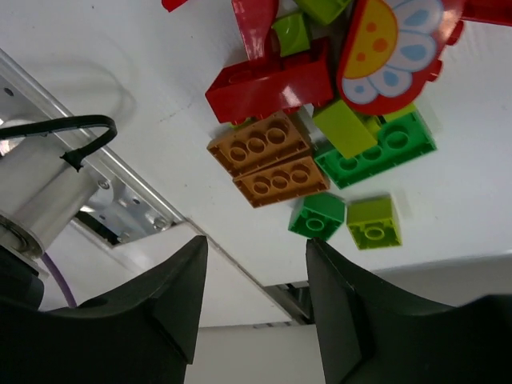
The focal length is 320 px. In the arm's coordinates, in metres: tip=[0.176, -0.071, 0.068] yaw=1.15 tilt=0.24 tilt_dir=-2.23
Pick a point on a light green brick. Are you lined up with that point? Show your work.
Light green brick: pixel (292, 28)
Spot straight below the gripper: (284, 145)
Gap right in the image ≈ 0.000 m
Gap up in the image ≈ 0.070 m
Image right, in the arm's axes = (cos(yaw), sin(yaw)) = (cos(1.15), sin(1.15)) = (0.408, 0.913)
Image up, in the arm's axes = (-sin(yaw), cos(yaw)) = (-0.913, 0.408)
Move = gap right × image right + gap up × image up = 0.000 × (0.408, 0.913) + 0.070 × (-0.913, 0.408) = (-0.064, 0.029) m
Goal = tip + move = (0.176, -0.071) + (-0.064, 0.029) = (0.112, -0.042) m
Distance to move = √((-0.064)² + 0.029²) = 0.070 m
Lined up (within 0.02 m)? 0.070 ≥ 0.02, so no
